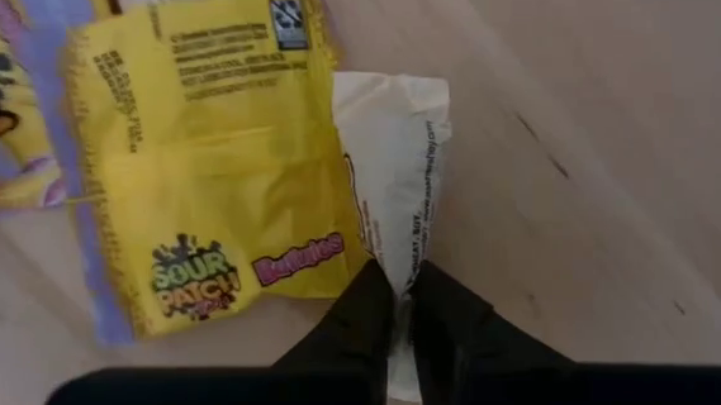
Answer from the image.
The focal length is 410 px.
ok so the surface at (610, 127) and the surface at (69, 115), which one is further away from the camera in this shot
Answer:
surface at (610, 127)
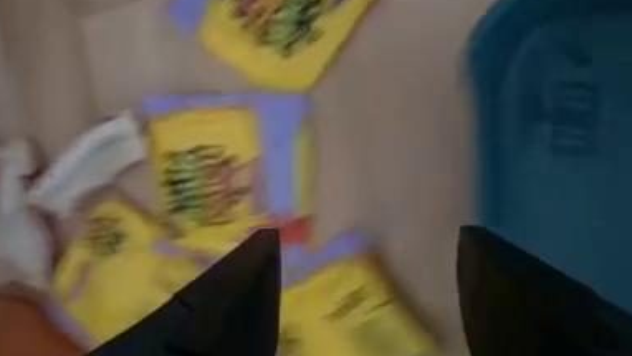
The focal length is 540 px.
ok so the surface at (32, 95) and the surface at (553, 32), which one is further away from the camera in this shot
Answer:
surface at (32, 95)
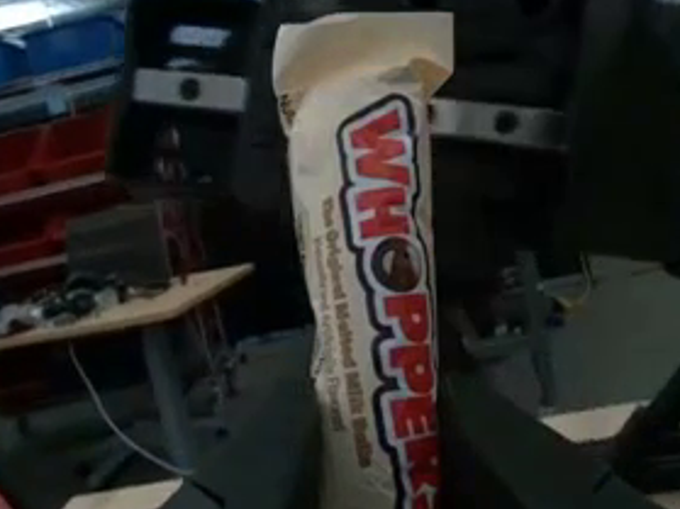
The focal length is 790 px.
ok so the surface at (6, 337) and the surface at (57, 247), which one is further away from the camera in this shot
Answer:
surface at (57, 247)
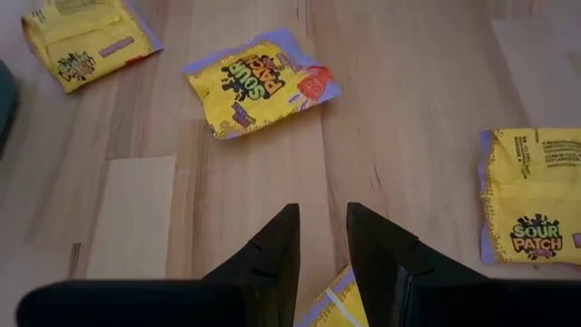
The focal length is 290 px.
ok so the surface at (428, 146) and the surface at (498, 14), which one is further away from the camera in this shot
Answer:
surface at (498, 14)
